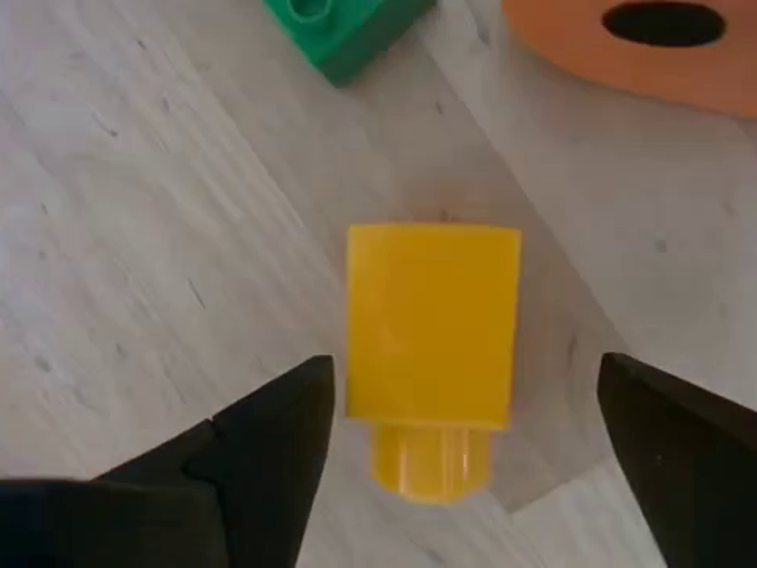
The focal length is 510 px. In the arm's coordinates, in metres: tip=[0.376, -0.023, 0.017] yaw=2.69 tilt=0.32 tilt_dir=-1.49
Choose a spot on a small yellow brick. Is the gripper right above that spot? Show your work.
Small yellow brick: pixel (432, 341)
Spot straight below the gripper: (463, 373)
Offset right in the image ~ -0.004 m
Offset up in the image ~ 0.009 m
Image right, in the arm's axes = (cos(yaw), sin(yaw)) = (cos(2.69), sin(2.69)) = (-0.900, 0.436)
Image up, in the arm's axes = (-sin(yaw), cos(yaw)) = (-0.436, -0.900)
Move = offset right * image right + offset up * image up = -0.004 * (-0.900, 0.436) + 0.009 * (-0.436, -0.900) = (0.000, -0.010) m
New position = tip + move = (0.376, -0.023) + (0.000, -0.010) = (0.376, -0.033) m
Length of the move = sqrt(0.000**2 + (-0.010)**2) = 0.010 m
Lined up (within 0.02 m)? 0.010 < 0.02, so yes
